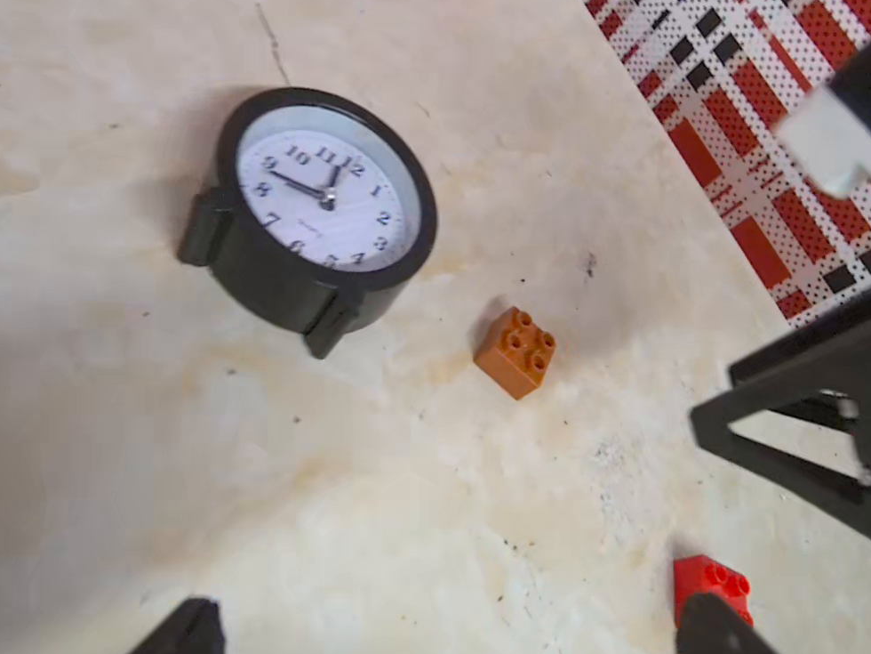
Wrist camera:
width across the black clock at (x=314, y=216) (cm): 9.5
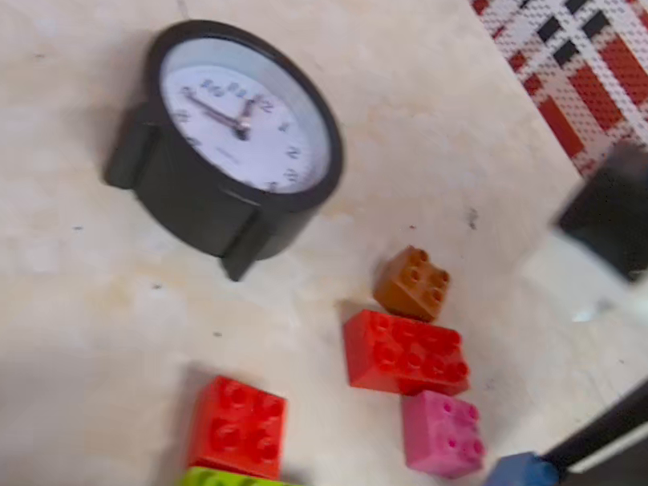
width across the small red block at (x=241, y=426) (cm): 3.5
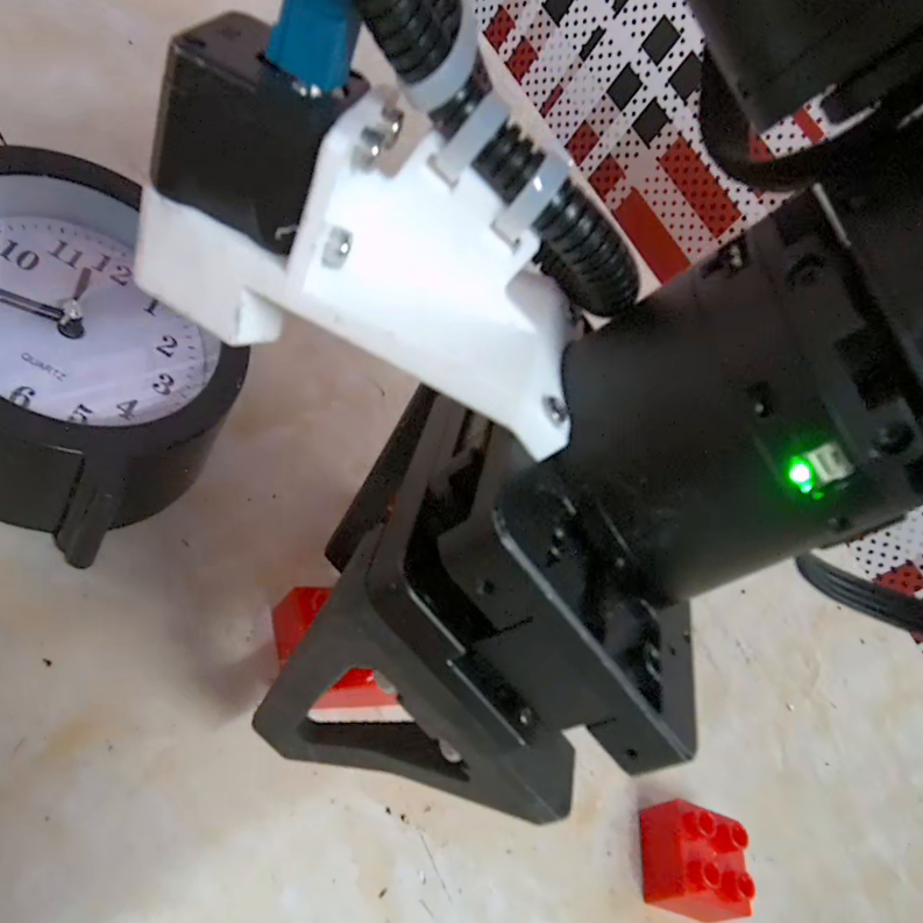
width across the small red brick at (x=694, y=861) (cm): 3.7
